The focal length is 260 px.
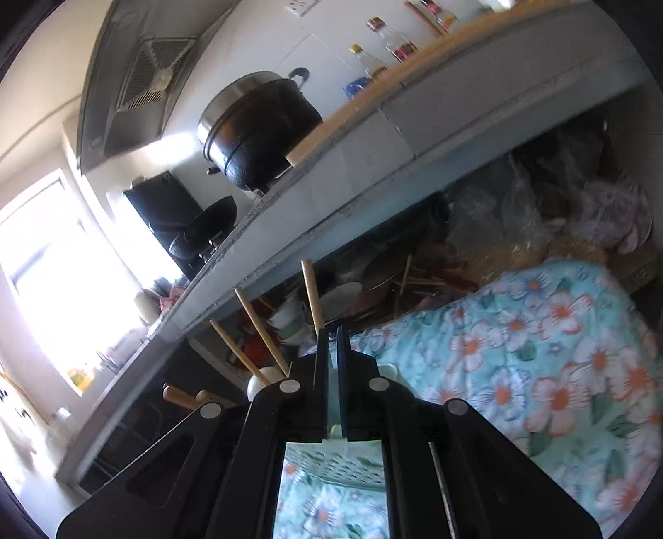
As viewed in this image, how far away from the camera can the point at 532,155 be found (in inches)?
15.36

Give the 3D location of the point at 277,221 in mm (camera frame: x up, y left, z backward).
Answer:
(66, 64, -312)

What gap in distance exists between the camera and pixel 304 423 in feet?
0.227

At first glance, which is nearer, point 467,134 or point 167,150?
point 467,134

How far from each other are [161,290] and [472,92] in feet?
5.231

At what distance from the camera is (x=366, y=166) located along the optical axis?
0.756ft

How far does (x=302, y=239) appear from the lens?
0.315 meters

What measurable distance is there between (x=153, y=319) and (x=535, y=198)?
173.6cm

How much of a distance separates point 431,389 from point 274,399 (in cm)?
24.8

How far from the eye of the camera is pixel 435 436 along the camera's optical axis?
6.4cm

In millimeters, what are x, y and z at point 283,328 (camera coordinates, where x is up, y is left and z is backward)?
(-192, 161, -883)

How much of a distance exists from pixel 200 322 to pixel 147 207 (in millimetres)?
767

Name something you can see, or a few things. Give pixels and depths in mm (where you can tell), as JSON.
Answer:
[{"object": "black pot", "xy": [256, 129], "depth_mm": 441}, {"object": "holder", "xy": [331, 469], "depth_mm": 181}, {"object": "spoon", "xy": [258, 383]}]

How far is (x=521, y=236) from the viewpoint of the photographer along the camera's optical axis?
35.2cm

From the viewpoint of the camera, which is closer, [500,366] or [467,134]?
[467,134]

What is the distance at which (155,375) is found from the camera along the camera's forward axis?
890mm

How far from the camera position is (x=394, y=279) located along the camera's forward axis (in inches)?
22.95

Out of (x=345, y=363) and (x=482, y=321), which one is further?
(x=482, y=321)
